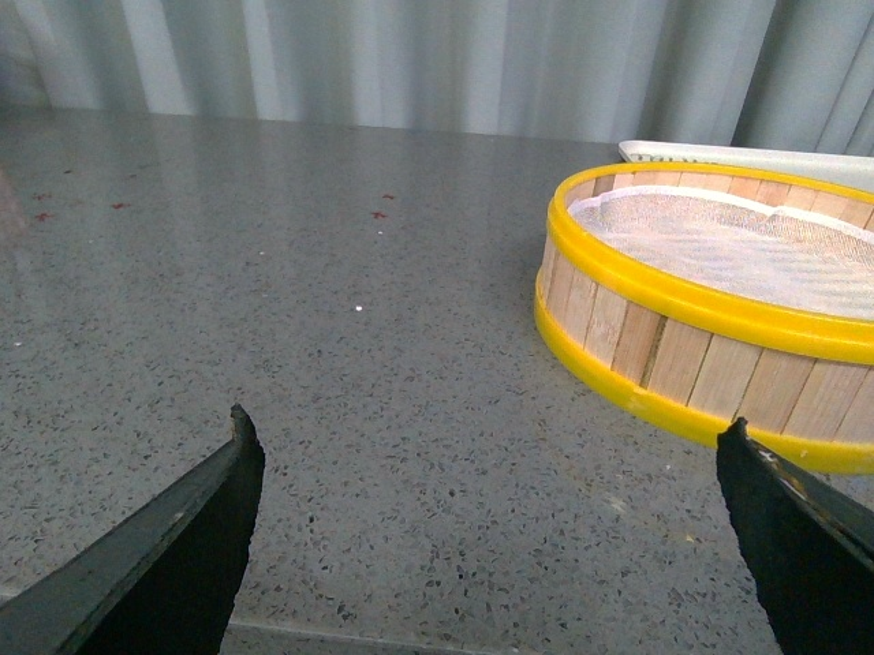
**what's the side-to-side gap from the fingers to the basket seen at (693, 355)
A: 95 mm to the left
B: 95 mm to the right**
B: 95 mm to the right

**Forward gap along the gripper's axis between gripper tips and the basket?
A: 650 mm
B: 108 mm
C: 358 mm
D: 197 mm**
B: 108 mm

